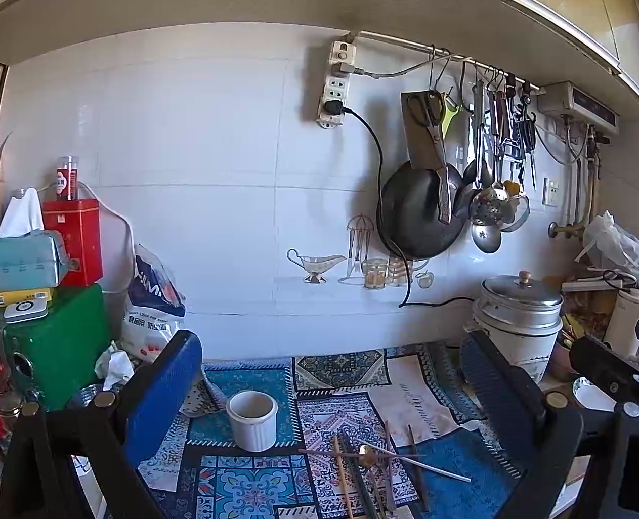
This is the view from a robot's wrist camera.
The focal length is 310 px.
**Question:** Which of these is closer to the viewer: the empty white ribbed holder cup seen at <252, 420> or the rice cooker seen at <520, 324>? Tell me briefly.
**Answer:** Should be the empty white ribbed holder cup.

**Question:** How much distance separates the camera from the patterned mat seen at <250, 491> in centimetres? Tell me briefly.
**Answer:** The depth is 40.0 cm.

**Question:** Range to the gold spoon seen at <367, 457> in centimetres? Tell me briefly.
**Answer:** 48.7 cm.

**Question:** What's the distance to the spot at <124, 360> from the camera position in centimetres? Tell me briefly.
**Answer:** Roughly 51.3 cm.

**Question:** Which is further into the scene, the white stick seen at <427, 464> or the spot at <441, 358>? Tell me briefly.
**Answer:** The spot at <441, 358> is deeper.

